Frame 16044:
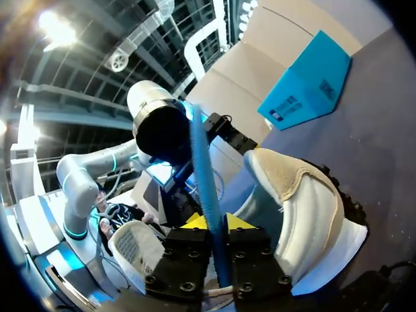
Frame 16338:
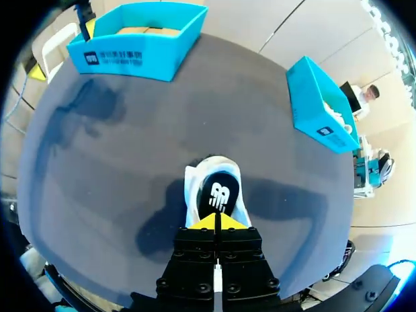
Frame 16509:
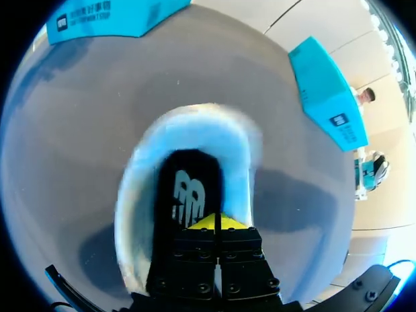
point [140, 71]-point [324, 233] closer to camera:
point [140, 71]
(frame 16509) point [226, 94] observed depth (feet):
0.7
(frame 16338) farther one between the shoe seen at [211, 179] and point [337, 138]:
point [337, 138]
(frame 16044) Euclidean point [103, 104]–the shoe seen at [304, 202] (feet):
18.0
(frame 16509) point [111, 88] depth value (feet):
0.5
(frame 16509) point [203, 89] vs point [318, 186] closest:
point [203, 89]
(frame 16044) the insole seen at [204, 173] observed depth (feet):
0.3
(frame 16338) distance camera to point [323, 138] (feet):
1.3
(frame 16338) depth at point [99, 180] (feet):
0.8
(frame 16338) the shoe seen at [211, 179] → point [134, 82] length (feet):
1.1
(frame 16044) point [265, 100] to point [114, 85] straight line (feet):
16.9
